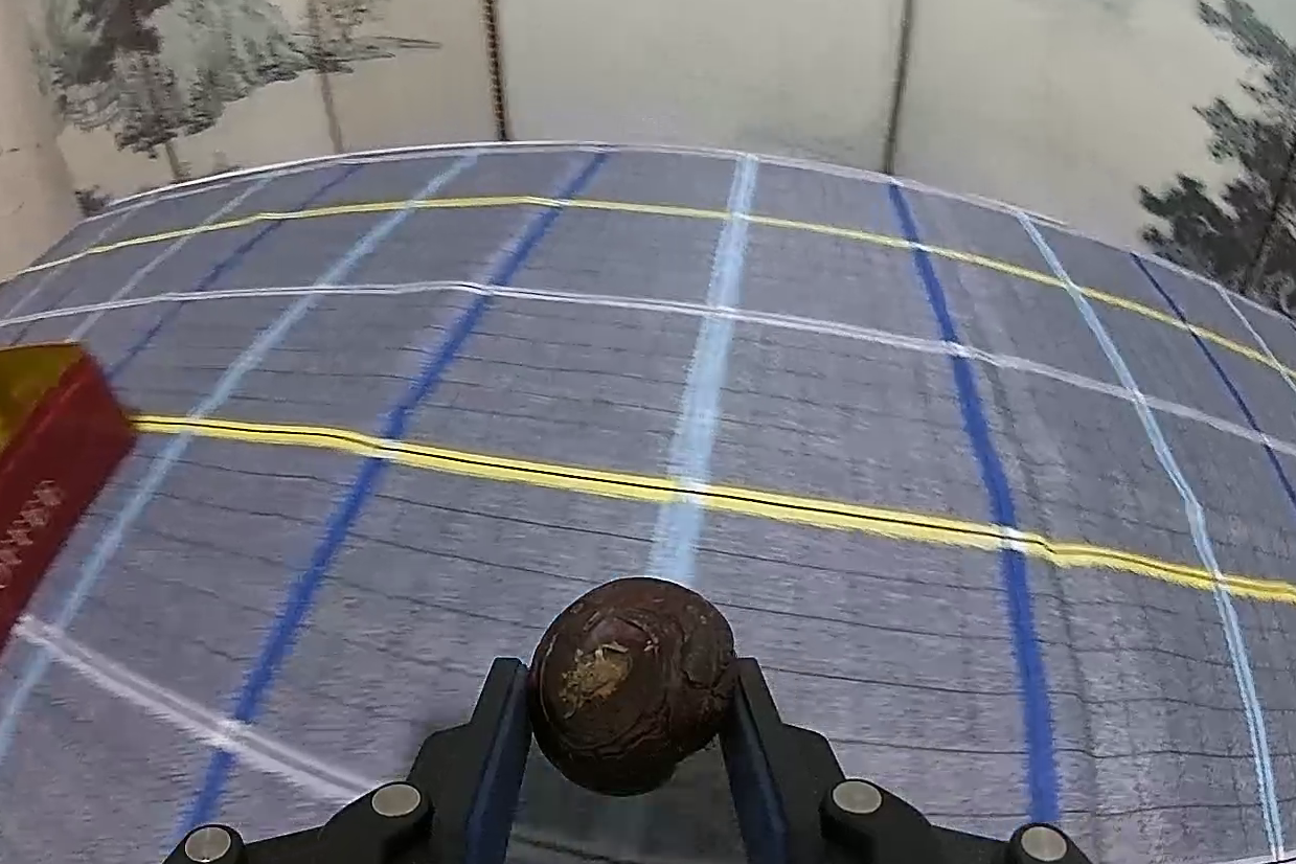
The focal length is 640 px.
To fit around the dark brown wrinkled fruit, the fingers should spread 0.04 metres.
